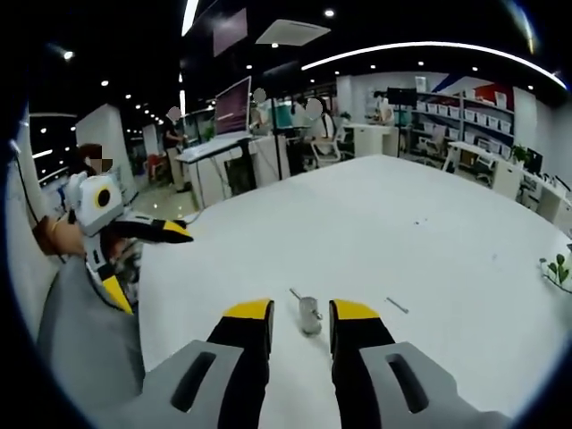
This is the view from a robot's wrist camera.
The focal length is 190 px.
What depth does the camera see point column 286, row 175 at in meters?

2.29

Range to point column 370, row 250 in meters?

0.32

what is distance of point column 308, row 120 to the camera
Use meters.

2.02

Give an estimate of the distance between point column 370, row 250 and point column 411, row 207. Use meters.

0.22

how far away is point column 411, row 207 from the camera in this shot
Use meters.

0.44

